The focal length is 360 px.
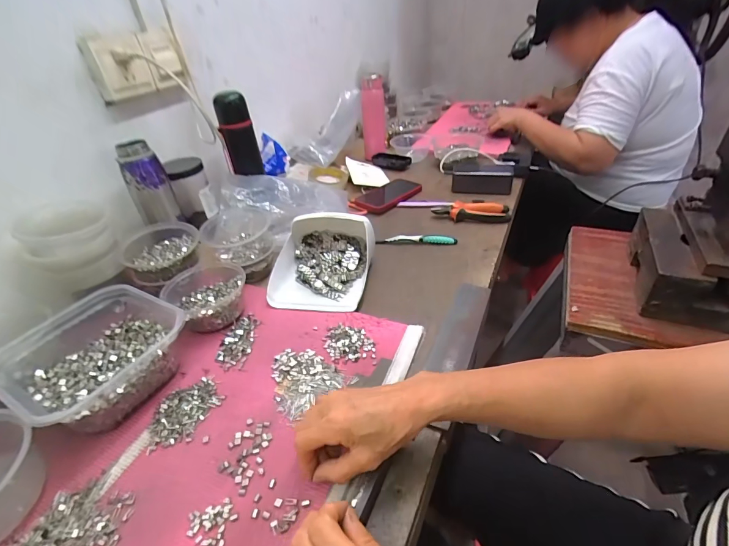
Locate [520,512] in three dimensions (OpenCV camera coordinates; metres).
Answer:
(0.205, 0.316, 0.480)

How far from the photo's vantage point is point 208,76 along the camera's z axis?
2.585 ft

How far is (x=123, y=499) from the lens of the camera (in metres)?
0.348

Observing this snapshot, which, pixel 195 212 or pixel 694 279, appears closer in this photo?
pixel 694 279

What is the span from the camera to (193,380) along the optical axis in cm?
45.8

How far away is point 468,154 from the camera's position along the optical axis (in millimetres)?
929

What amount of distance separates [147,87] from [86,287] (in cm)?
36.8

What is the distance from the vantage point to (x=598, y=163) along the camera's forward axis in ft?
2.964

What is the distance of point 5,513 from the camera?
328 mm

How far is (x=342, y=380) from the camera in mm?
436

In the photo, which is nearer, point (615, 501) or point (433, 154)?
point (615, 501)

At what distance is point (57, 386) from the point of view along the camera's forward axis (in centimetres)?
43.5

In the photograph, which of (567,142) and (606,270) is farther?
(567,142)

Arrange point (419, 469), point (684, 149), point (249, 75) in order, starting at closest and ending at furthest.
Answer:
point (419, 469) < point (684, 149) < point (249, 75)

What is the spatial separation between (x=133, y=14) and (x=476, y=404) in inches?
30.89

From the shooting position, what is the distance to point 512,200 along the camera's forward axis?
790 mm

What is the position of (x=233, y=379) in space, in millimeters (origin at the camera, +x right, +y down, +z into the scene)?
(-164, 133, 454)

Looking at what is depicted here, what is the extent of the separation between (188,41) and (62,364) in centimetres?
61.6

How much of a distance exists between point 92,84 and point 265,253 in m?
0.383

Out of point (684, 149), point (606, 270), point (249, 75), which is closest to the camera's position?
point (606, 270)

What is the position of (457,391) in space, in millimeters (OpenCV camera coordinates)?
(84, 107, 329)

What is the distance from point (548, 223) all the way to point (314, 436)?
94.4 cm

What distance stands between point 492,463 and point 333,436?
0.315 meters
